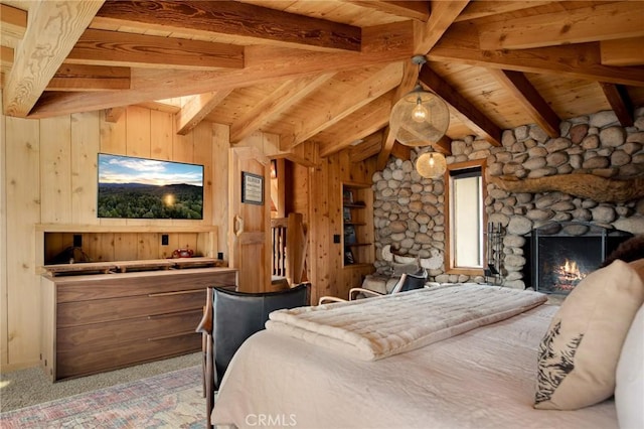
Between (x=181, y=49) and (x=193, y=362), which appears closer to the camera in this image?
(x=181, y=49)

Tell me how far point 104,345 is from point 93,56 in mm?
2277

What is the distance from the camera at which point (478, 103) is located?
4305 millimetres

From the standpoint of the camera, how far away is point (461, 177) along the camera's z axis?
5340 millimetres

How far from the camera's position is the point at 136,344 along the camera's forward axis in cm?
334

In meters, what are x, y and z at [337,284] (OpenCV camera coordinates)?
(0.24, 1.07, 5.77)

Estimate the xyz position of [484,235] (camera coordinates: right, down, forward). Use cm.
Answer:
(213, 27, 494)

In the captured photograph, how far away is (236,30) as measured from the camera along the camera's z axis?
2307 millimetres

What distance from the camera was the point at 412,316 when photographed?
1.75 metres

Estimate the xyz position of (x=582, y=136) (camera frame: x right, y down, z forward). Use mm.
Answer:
(2828, -848, 4105)

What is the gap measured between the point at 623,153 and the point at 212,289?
419 centimetres

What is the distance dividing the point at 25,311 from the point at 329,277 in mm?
3582

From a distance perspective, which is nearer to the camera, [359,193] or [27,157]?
[27,157]

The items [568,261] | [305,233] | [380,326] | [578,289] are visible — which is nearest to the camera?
[578,289]

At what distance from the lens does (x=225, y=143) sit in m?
4.64

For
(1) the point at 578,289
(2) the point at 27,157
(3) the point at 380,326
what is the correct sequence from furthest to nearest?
(2) the point at 27,157
(3) the point at 380,326
(1) the point at 578,289

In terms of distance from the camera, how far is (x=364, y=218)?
6.42 m

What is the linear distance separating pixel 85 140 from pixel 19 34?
55.9 inches

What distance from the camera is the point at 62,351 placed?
9.79 feet

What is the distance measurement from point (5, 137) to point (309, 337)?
3.35 m

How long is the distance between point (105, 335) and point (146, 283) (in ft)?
1.70

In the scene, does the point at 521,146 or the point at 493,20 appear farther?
the point at 521,146

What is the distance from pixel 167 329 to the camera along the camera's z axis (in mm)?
3523
